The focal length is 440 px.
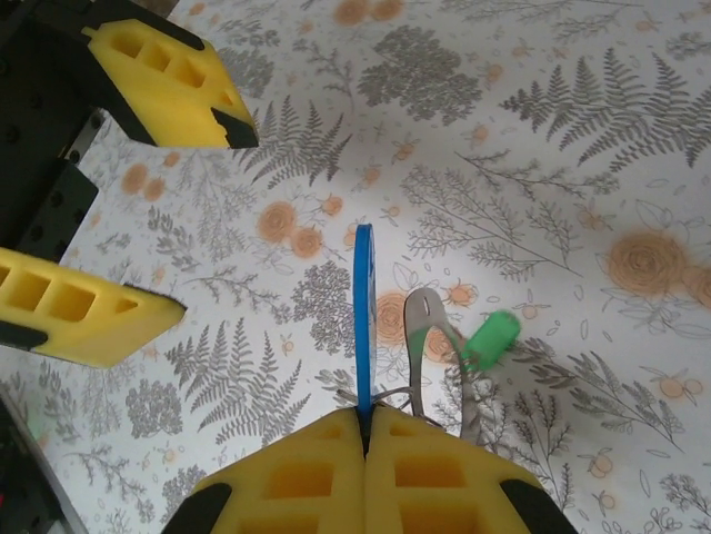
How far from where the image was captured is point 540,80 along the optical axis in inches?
13.57

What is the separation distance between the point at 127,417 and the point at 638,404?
1.359ft

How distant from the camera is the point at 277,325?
0.369m

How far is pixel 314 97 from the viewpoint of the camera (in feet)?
1.412

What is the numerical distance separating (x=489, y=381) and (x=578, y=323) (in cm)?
7.0

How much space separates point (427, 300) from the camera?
1.069 feet

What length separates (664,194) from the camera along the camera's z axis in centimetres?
28.7

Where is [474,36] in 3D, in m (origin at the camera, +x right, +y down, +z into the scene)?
(0.103, -0.204, 0.381)

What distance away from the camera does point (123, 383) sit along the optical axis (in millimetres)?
415

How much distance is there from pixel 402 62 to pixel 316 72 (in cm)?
9.3

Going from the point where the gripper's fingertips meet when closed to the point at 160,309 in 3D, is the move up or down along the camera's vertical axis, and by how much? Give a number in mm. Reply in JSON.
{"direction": "up", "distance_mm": 22}

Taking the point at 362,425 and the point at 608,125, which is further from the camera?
the point at 608,125

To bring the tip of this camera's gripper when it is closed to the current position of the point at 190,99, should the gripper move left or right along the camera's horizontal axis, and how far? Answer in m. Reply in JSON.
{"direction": "left", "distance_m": 0.063}

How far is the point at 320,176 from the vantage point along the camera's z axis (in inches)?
15.71

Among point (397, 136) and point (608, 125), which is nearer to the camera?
point (608, 125)

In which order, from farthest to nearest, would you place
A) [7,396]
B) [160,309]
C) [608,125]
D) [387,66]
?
[7,396] > [387,66] > [608,125] > [160,309]

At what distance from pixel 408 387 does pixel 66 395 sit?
363 mm

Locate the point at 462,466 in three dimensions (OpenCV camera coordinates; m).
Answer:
(0.016, 0.032, 0.068)

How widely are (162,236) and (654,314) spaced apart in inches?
17.21

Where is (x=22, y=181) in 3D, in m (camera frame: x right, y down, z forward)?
(-0.128, -0.032, 0.163)

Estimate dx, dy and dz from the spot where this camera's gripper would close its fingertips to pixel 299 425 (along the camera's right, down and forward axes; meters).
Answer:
(-0.047, 0.087, 0.242)

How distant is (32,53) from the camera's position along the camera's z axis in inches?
6.04

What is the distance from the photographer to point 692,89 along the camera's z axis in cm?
30.0

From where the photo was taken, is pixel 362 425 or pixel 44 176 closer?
pixel 362 425

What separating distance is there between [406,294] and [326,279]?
71 millimetres

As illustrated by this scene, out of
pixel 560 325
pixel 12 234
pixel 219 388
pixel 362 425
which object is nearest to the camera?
pixel 362 425

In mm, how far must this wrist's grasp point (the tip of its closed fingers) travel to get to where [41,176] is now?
166
